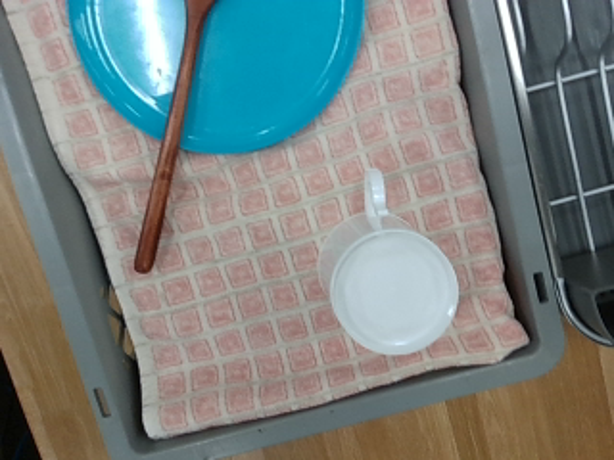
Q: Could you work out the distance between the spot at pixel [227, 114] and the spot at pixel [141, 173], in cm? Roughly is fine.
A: 7
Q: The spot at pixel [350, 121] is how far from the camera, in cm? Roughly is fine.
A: 37
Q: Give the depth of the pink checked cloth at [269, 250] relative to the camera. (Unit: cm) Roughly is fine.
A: 38
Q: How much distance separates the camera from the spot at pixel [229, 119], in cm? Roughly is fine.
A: 37
